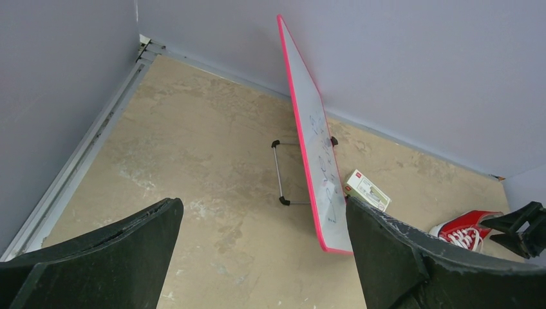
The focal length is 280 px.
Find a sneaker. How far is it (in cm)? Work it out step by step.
Pixel: (461, 231)
Opposite edges: (433, 227), (489, 231)
Span in pixels = √((489 − 433)² + (231 − 227)²) = 56 px
Physical span ≈ 14.7 cm
Distance = focal length × physical span ÷ span in pixels = 280 × 14.7 ÷ 56 = 73.5 cm
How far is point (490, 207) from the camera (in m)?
0.820
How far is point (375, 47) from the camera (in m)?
0.595
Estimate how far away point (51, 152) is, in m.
0.472
